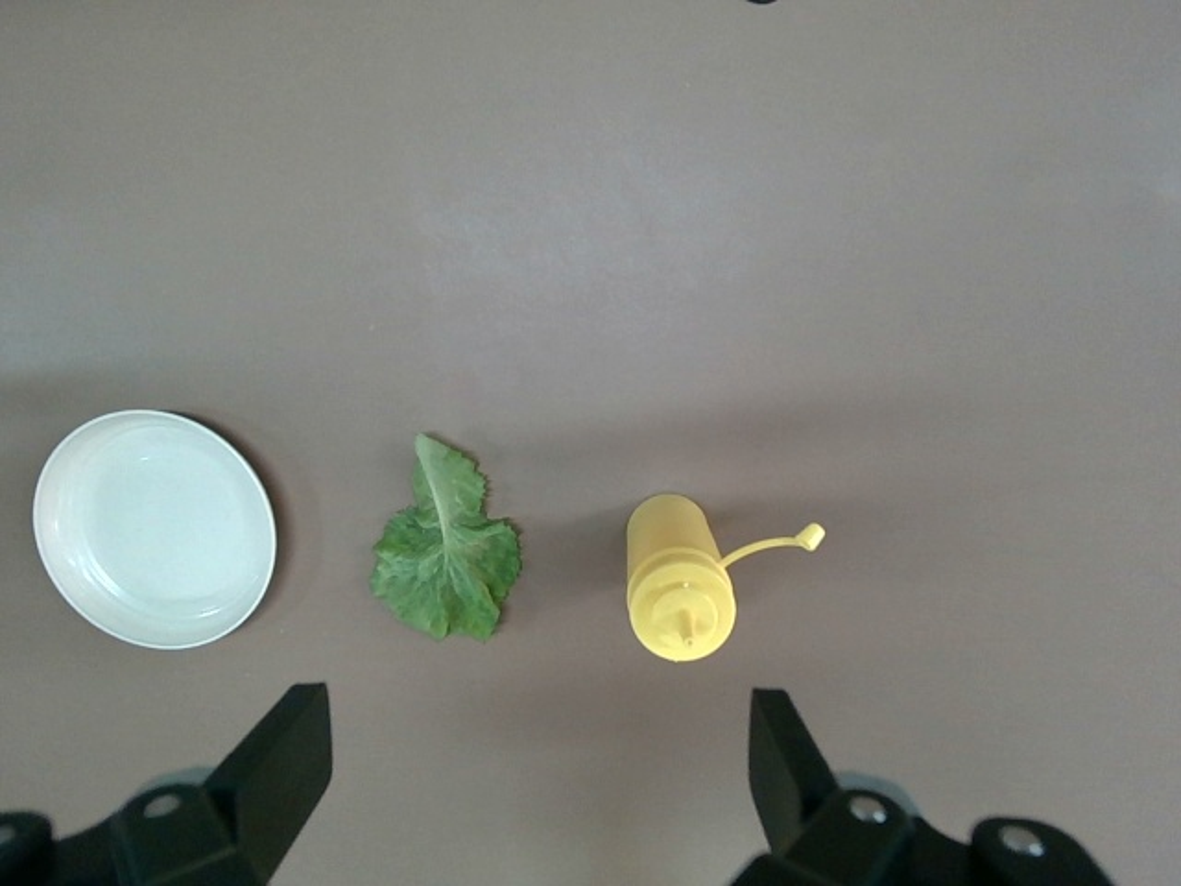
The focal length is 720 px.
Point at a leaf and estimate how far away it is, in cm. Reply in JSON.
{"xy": [449, 562], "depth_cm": 56.9}
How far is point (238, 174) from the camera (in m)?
0.541
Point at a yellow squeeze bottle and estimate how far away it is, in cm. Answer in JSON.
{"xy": [683, 610], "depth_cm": 40.2}
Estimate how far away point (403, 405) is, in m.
0.566
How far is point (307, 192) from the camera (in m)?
0.541
